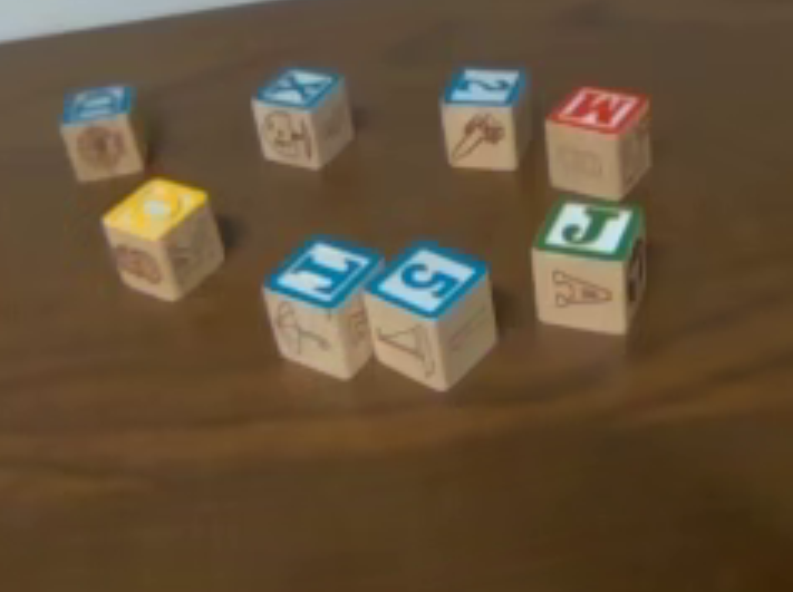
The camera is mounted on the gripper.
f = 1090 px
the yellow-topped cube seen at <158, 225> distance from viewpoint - 38.9 centimetres
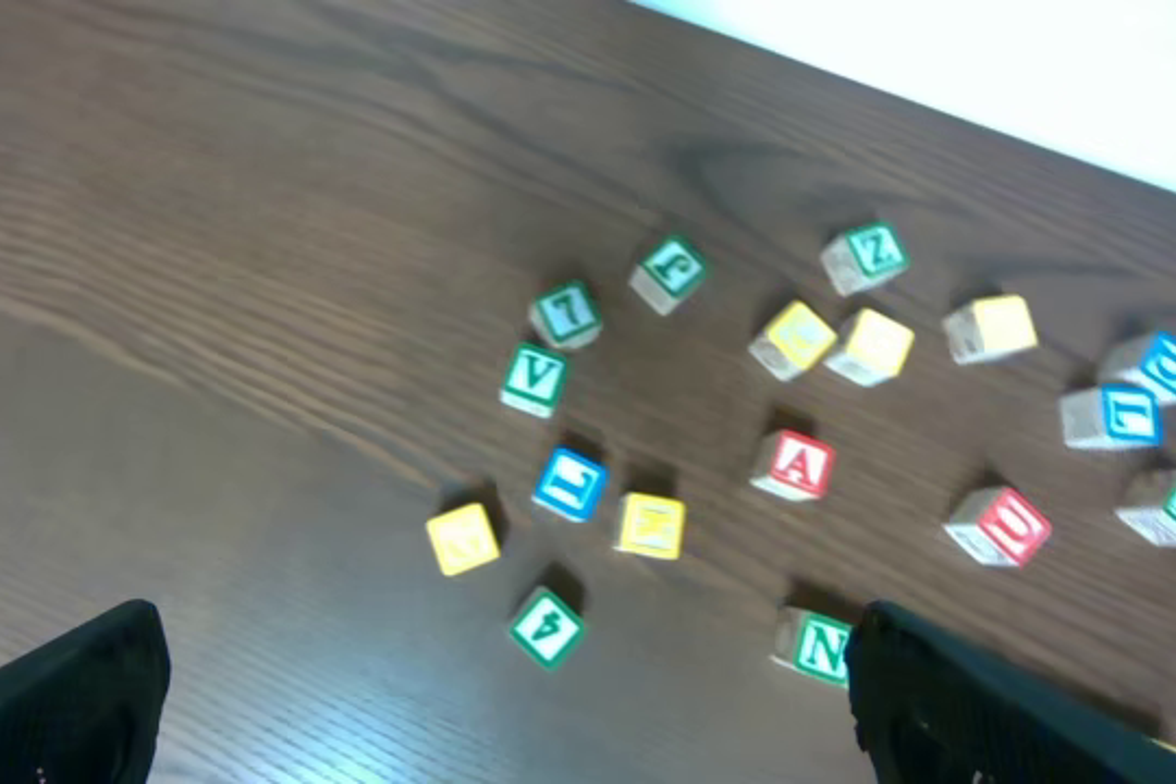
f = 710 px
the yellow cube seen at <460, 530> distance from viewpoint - 37.0 centimetres
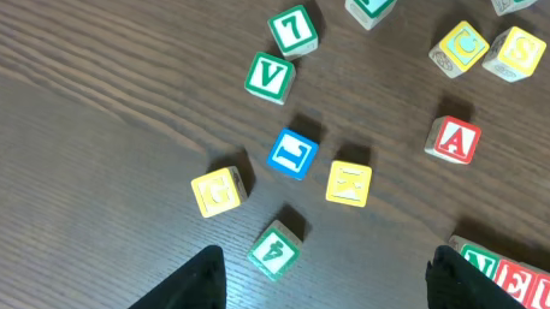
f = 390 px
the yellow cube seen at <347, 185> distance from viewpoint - 29.3 centimetres
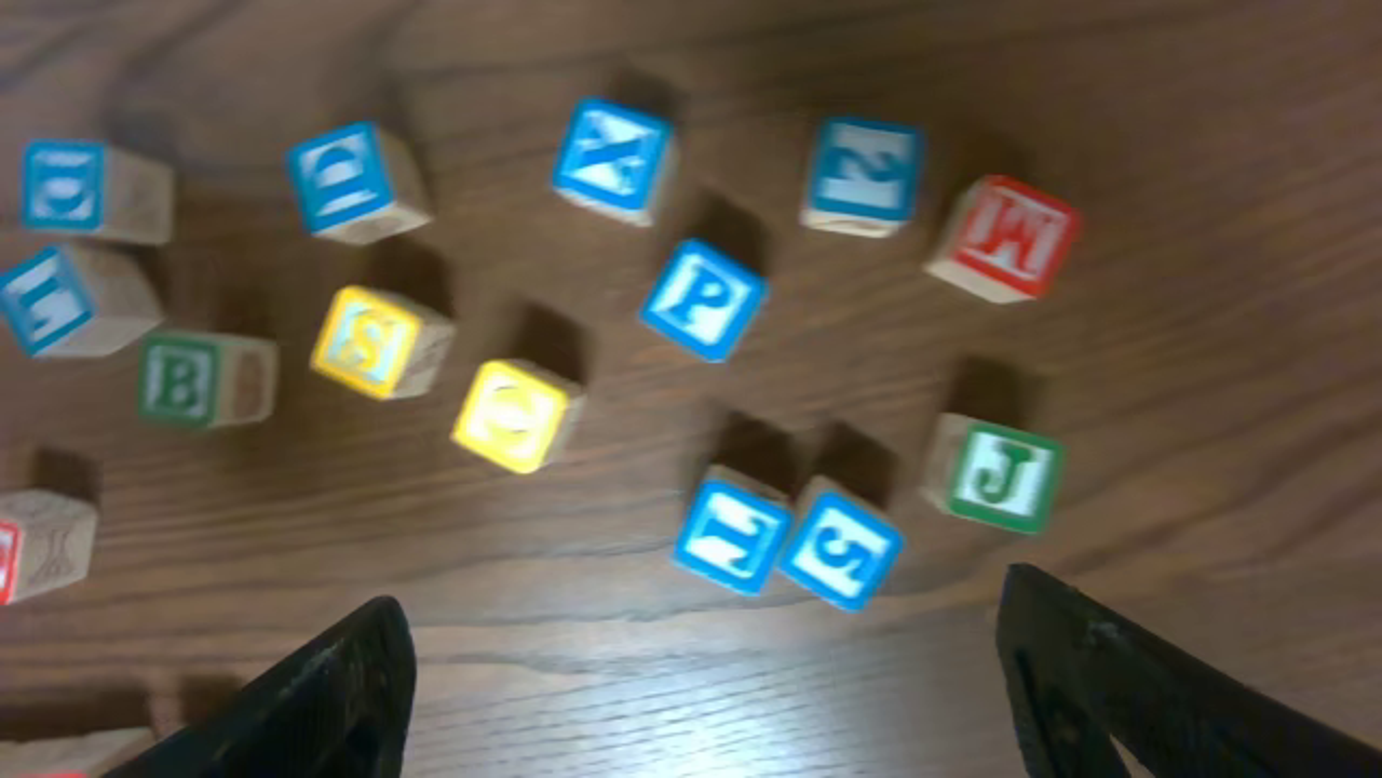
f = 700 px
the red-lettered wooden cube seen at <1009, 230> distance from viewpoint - 21.3 centimetres
